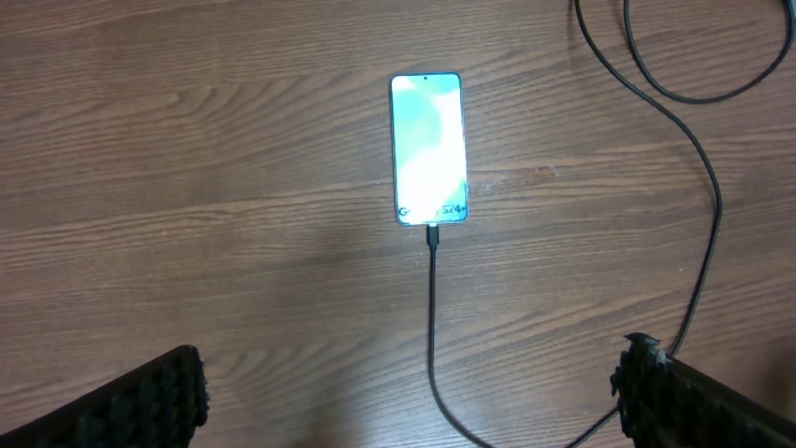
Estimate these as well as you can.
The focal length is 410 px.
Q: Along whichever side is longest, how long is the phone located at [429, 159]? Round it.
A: About 6 inches.
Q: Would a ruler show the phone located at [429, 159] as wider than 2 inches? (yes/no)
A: Yes.
